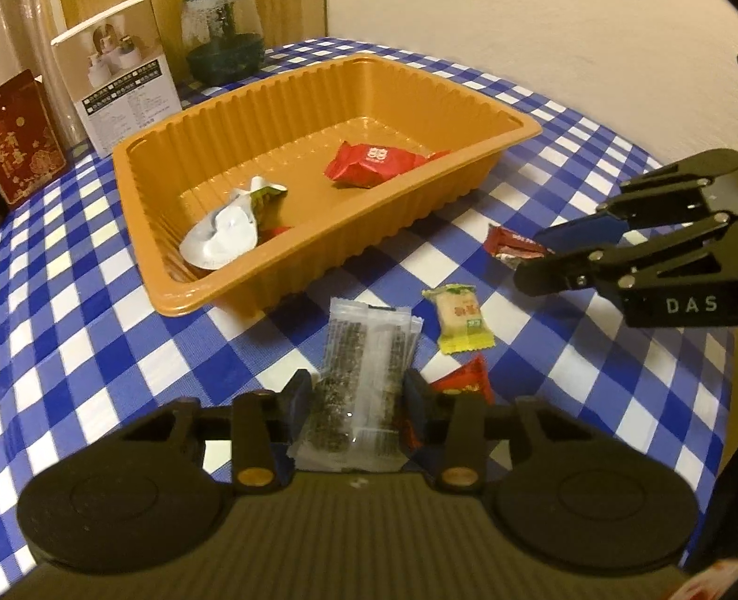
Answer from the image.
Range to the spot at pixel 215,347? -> It's 183 mm away.
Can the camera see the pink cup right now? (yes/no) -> No.
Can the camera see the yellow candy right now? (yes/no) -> Yes.
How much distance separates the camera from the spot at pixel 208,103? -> Roughly 241 mm from the viewpoint.
